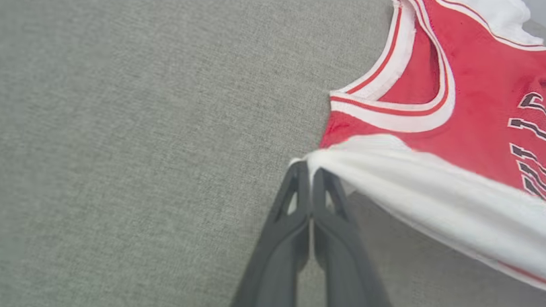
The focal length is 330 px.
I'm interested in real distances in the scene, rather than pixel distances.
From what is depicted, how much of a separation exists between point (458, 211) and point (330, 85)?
152 millimetres

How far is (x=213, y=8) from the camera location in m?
0.248

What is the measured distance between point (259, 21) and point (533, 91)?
0.266m

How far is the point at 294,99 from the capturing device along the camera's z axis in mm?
225

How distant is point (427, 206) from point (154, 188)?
0.460 ft

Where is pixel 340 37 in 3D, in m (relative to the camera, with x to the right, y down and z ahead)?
(0.055, -0.096, 0.263)

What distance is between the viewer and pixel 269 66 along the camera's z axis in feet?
0.766

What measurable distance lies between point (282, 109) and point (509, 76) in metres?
0.228

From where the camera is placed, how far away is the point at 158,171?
0.624 ft

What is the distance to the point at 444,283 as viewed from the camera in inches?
7.77

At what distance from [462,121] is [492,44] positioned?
12.4 cm

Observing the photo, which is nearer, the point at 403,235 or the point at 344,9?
the point at 403,235

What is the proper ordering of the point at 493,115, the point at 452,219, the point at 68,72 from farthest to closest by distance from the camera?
1. the point at 493,115
2. the point at 68,72
3. the point at 452,219

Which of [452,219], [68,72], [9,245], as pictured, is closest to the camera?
[452,219]

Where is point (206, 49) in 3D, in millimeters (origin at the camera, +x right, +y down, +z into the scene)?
(-44, -71, 229)

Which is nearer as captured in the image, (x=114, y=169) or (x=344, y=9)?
(x=114, y=169)

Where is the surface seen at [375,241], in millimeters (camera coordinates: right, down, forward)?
(64, 56, 201)

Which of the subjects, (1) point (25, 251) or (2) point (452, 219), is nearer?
(2) point (452, 219)

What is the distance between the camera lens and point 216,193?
7.52 inches

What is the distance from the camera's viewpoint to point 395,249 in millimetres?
201

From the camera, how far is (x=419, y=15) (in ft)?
0.917

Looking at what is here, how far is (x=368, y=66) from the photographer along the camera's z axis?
0.836 feet

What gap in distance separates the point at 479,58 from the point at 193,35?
25.4 centimetres
